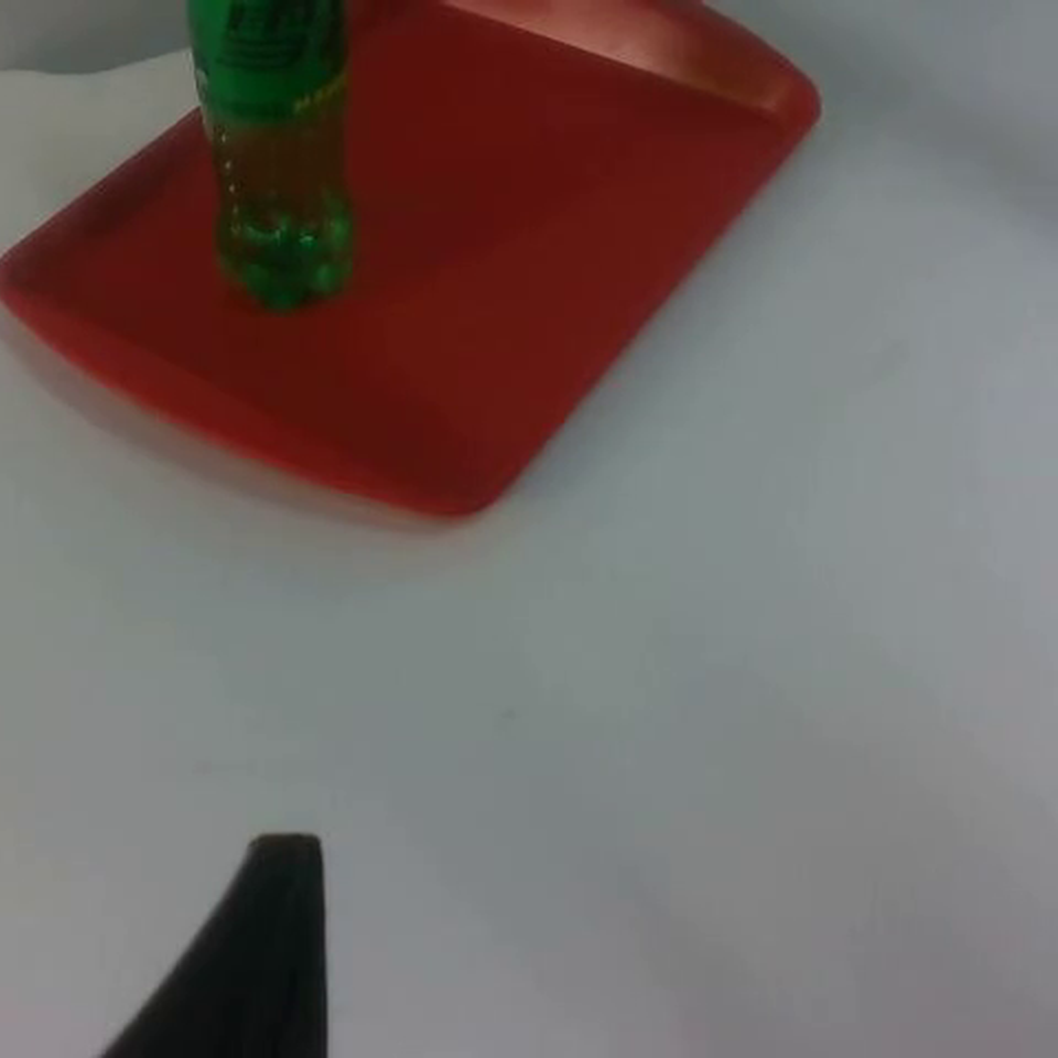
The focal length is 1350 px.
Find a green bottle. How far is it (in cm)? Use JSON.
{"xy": [272, 56], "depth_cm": 49.8}
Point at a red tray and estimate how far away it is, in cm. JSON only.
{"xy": [556, 153], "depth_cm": 67.0}
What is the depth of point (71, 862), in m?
0.43
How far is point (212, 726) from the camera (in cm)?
46.1
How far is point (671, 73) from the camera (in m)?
0.71
